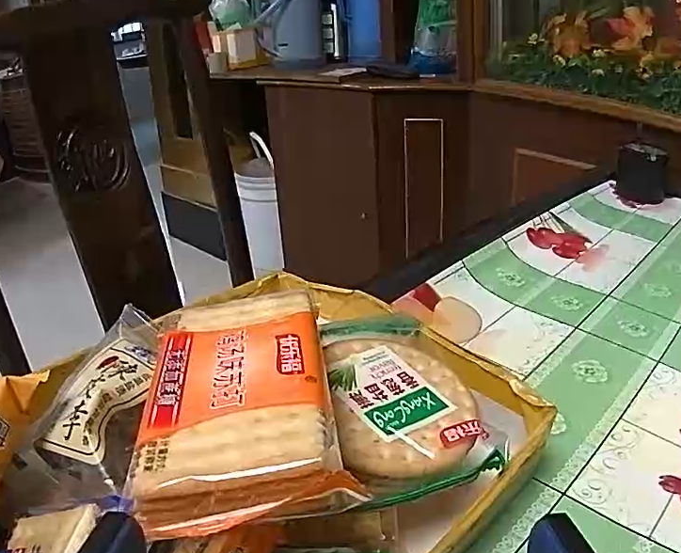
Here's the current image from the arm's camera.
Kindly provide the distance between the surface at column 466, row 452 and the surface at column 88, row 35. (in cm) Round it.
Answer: 60 centimetres
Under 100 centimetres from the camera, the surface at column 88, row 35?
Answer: Yes
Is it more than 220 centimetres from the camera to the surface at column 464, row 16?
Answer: No
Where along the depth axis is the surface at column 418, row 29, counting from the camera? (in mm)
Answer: It's roughly 1450 millimetres from the lens.
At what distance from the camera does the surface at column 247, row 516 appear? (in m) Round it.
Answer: Roughly 0.13 metres.
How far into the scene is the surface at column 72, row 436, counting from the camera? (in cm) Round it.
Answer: It's roughly 19 centimetres from the lens.
